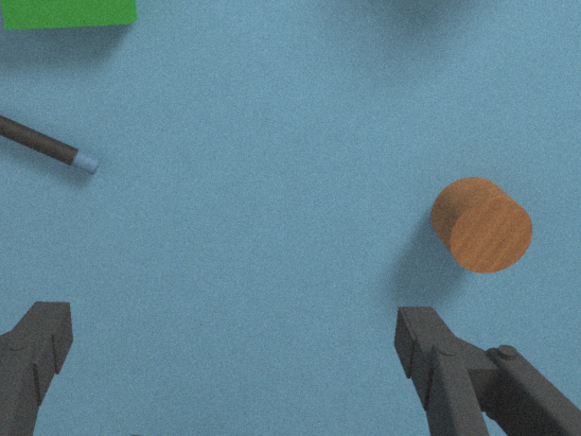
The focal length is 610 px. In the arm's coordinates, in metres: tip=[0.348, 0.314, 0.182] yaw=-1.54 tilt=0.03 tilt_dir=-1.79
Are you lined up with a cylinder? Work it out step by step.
Cylinder: pixel (480, 225)
Going straight down, the gripper lands at: (228, 151)
Offset right in the picture ≈ 0.129 m
Offset up in the picture ≈ -0.029 m
Picture right, in the arm's axes = (cos(yaw), sin(yaw)) = (cos(-1.54), sin(-1.54)) = (0.031, -1.000)
Picture up, in the arm's axes = (-sin(yaw), cos(yaw)) = (1.000, 0.031)
Move = offset right × picture right + offset up × picture up = 0.129 × (0.031, -1.000) + (-0.029) × (1.000, 0.031) = (-0.025, -0.130) m
Goal = tip + move = (0.348, 0.314) + (-0.025, -0.130) = (0.323, 0.184) m
Distance to move = √((-0.025)² + (-0.130)²) = 0.132 m
Lined up (within 0.02 m)? 0.132 ≥ 0.02, so no
